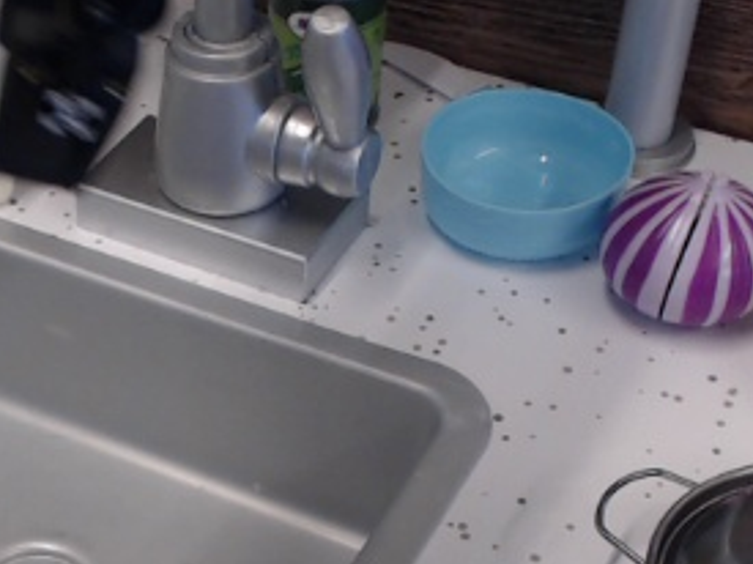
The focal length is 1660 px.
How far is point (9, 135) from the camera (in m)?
0.385
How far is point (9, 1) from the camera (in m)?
0.437
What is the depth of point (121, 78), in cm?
36.9
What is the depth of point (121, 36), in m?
0.351
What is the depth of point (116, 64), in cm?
36.7
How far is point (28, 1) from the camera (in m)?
0.437
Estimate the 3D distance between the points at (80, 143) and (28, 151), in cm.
1.3
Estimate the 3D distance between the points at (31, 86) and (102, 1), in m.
0.027
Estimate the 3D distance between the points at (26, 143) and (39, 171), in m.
0.010
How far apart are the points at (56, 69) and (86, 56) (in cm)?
1.4
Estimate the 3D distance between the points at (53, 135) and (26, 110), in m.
0.020
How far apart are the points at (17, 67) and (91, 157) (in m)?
0.033
